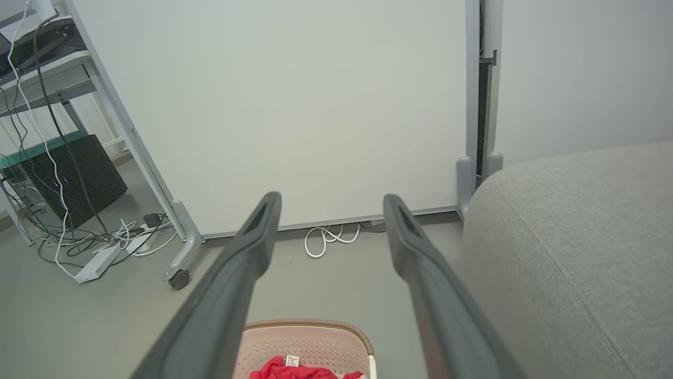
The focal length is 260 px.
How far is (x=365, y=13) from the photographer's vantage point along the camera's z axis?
583 mm

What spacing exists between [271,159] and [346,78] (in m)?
0.328

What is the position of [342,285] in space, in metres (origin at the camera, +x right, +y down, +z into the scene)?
(0.023, 0.278, 0.731)

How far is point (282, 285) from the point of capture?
2.555 ft

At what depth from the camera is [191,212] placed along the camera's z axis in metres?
0.935

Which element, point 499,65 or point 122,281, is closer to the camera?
point 499,65

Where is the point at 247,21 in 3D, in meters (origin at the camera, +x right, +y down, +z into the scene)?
(-0.212, -0.405, 0.615)

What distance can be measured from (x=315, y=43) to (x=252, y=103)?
236 mm

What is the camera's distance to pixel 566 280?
0.802ft

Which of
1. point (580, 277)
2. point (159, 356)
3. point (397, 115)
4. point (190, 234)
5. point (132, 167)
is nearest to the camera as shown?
point (159, 356)

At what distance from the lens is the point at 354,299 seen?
2.239ft

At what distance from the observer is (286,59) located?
648mm

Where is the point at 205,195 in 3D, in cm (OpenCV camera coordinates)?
(-44.8, 2.7, 88.9)

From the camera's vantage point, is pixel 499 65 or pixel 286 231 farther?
pixel 286 231

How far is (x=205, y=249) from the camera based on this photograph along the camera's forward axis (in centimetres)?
102.1

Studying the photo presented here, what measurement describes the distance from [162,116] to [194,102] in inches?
4.90

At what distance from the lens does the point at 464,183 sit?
75.9cm

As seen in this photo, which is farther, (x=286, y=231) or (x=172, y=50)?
(x=286, y=231)

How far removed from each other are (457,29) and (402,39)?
0.125 m

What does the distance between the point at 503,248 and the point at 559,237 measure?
7.1cm

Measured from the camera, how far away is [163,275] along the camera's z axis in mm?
941

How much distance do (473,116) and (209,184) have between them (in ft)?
2.725

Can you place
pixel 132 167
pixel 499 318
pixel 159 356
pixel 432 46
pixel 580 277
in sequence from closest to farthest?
pixel 159 356 < pixel 580 277 < pixel 499 318 < pixel 432 46 < pixel 132 167
